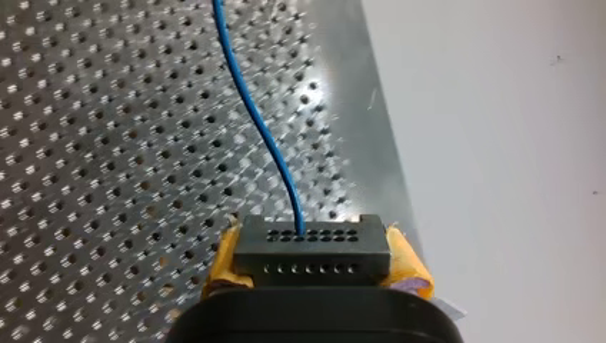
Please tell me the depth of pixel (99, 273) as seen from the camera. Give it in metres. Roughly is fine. 0.32 m
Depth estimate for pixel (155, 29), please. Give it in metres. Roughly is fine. 0.34 m
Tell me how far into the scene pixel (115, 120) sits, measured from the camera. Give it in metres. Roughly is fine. 0.33 m
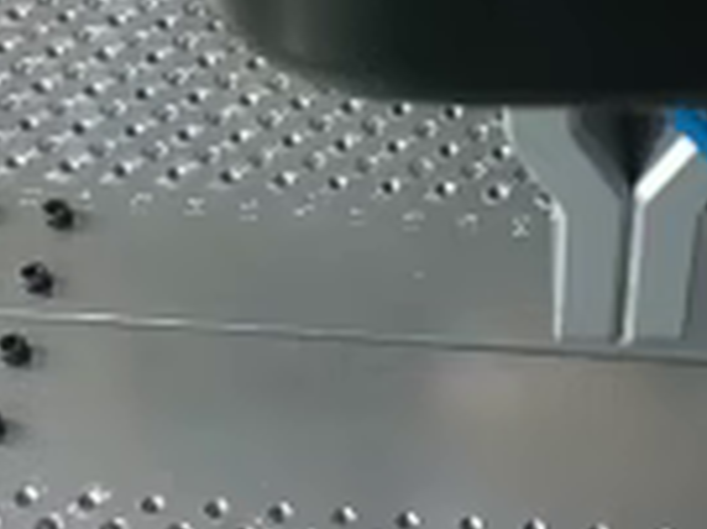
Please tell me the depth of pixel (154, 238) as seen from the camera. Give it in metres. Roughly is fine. 0.58 m
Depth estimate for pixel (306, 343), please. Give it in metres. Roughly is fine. 0.54 m
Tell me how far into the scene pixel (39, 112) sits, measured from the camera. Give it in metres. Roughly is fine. 0.62 m
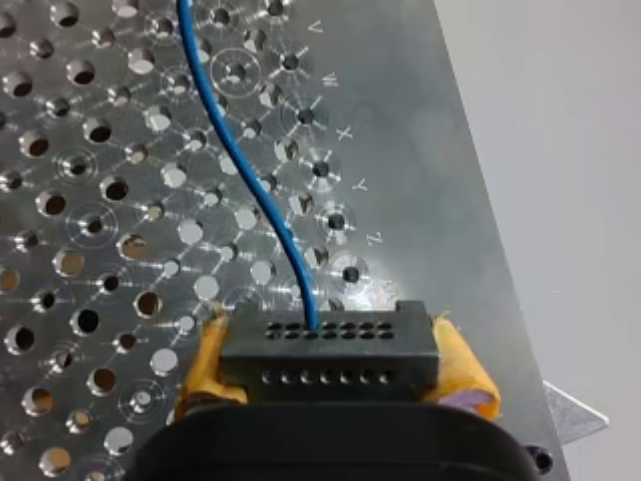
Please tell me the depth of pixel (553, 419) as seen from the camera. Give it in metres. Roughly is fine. 0.23 m
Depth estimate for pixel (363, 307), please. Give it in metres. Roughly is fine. 0.22 m
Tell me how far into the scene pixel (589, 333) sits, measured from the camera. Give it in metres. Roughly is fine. 0.26 m
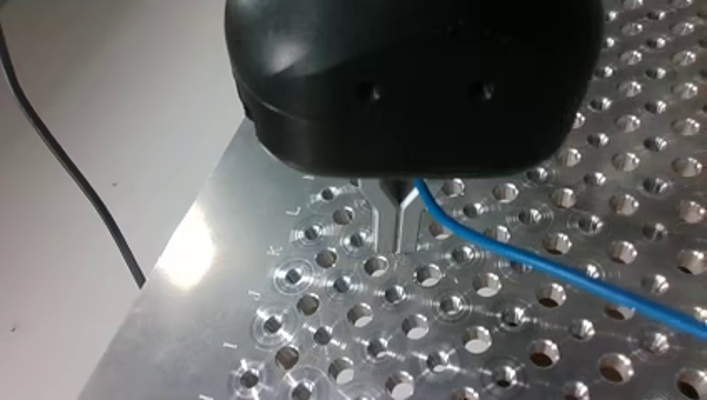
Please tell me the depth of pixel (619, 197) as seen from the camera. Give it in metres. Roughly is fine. 0.18 m
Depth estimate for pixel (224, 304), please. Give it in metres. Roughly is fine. 0.19 m
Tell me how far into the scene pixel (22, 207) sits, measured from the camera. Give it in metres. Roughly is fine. 1.22 m
